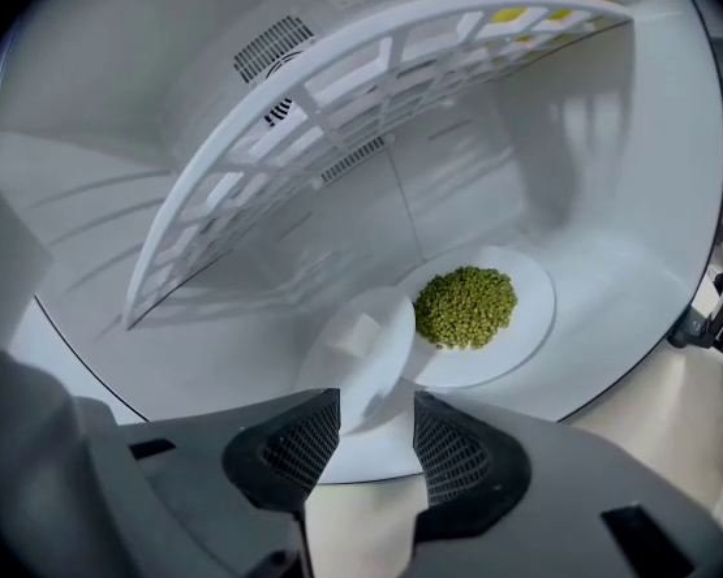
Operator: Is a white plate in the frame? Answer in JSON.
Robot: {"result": true}
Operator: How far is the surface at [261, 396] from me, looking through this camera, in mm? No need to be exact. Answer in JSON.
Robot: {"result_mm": 167}
